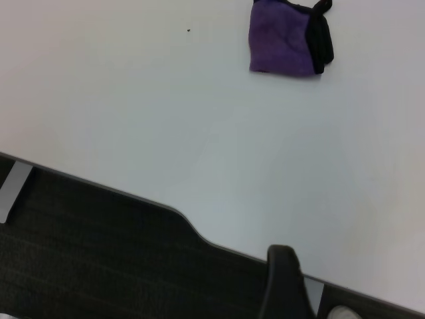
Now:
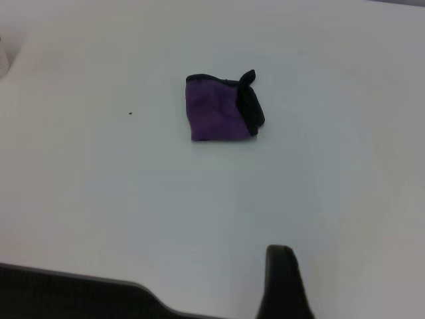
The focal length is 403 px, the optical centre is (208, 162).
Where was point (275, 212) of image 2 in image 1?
[326, 161]
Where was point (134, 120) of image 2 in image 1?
[191, 38]
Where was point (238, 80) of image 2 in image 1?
[311, 6]
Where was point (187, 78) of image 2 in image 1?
out of view
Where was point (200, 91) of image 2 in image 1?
[267, 14]
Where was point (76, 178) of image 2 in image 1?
[125, 93]
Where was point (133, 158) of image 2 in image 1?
[185, 80]
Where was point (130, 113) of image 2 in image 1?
[188, 29]
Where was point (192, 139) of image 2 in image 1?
[250, 69]
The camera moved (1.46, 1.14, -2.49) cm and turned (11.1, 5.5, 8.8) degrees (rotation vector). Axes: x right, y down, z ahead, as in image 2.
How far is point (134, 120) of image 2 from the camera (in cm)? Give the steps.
Match in image 1: (191, 38)
Lens distortion: small
Without the rotation = (191, 38) rotated by (-11.1, -5.5, -8.8) degrees = (141, 125)
Parallax in x = 141 − 134 = 7 px, too small to triangulate
Depth ≈ 58.9 cm
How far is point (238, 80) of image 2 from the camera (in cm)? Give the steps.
Match in image 1: (311, 6)
Lens distortion: small
Without the rotation = (311, 6) rotated by (-11.1, -5.5, -8.8) degrees = (249, 82)
Parallax in x = 249 − 238 = 11 px
Pixels from centre = 249 − 208 = 41 px
Depth = (focal length × move right − pixels from centre × move ahead) / parallax = (403 × 1.46 − 41 × (-2.49)) / 11 = (588.38 − (-102.09)) / 11 = 690.47 / 11 = 62.8 cm
